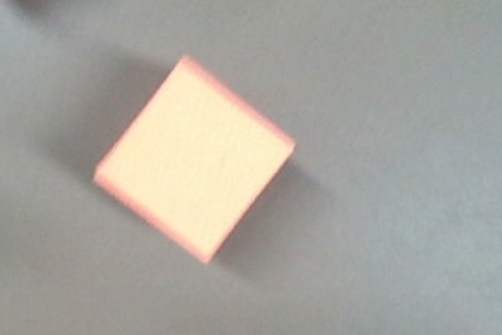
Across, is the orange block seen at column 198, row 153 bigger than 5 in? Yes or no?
no
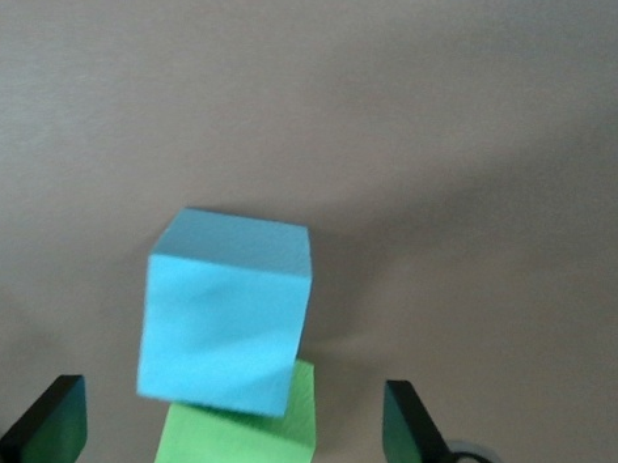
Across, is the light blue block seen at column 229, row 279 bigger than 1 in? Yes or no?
yes
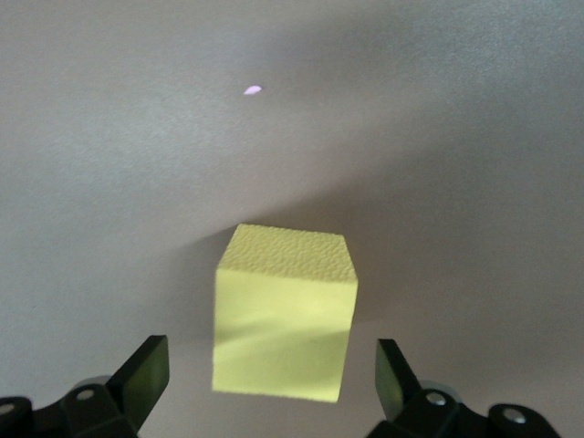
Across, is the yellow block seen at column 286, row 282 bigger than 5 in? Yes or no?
no
